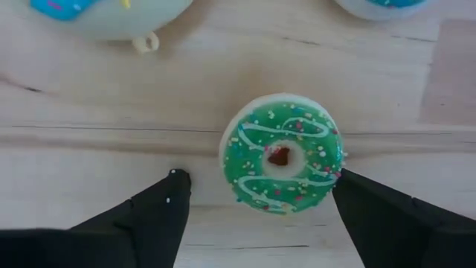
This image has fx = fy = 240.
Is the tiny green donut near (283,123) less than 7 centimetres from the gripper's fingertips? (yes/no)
yes
